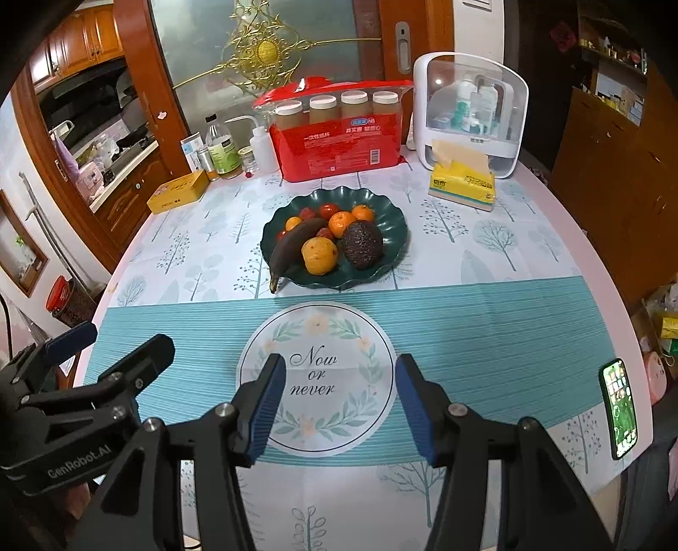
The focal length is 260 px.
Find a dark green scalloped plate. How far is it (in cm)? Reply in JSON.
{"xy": [389, 218], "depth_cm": 42.5}
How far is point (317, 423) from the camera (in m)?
0.27
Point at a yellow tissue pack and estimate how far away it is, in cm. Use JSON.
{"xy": [455, 182], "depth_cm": 43.3}
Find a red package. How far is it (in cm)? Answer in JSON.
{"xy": [365, 140], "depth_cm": 48.9}
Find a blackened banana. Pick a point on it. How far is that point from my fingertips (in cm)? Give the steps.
Where the fingertips would meet: pixel (342, 362), depth: about 12.9 cm
Blackened banana: pixel (288, 249), depth: about 35.2 cm
Forward = object depth - fingertip depth = 35.2 - 12.9 = 22.3 cm
Right of the fingertips: about -7.3 cm
Down from the fingertips: about -9.5 cm
Total distance = sqrt(forward^2 + right^2 + down^2) = sqrt(22.3^2 + (-7.3)^2 + (-9.5)^2) = 25.3 cm
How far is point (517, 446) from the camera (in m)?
0.06
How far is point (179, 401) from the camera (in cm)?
28.9
